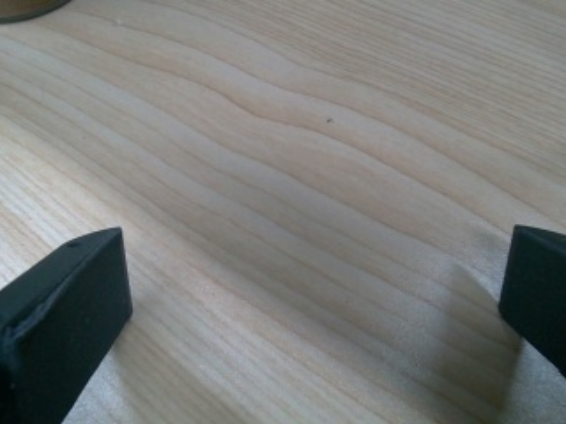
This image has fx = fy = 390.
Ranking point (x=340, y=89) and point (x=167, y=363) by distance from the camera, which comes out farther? Point (x=340, y=89), by depth.
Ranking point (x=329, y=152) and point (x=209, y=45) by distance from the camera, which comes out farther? Point (x=209, y=45), by depth.
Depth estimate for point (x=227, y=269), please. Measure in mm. Roughly 116 mm from the viewpoint.
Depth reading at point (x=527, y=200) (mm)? 130 mm, roughly.
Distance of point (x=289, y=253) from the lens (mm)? Roughly 118 mm from the viewpoint.
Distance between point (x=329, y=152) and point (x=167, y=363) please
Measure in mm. Close to 86 mm.
